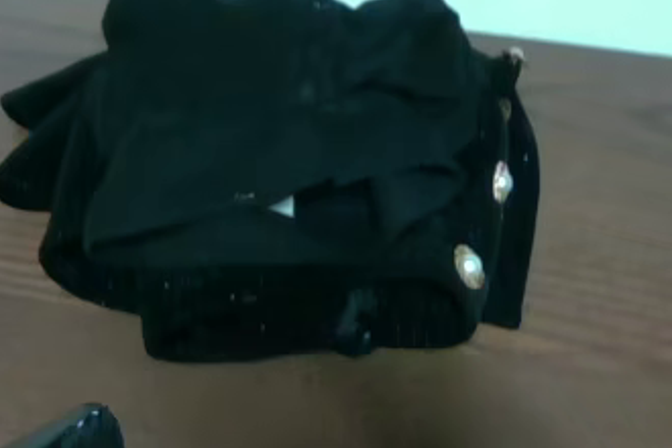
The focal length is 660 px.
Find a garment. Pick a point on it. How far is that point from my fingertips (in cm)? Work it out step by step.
Where the fingertips would meet: at (418, 434), depth ≈ 9.5 cm
Garment: at (263, 98), depth ≈ 37.0 cm
Ahead = object depth - fingertip depth = 37.0 - 9.5 = 27.5 cm
Right of the fingertips ≈ -8.9 cm
Down from the fingertips ≈ -9.1 cm
Total distance = sqrt(ahead^2 + right^2 + down^2) = sqrt(27.5^2 + (-8.9)^2 + (-9.1)^2) = 30.3 cm
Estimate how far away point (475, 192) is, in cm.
37.0
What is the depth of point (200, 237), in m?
0.32
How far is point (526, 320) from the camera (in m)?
0.38
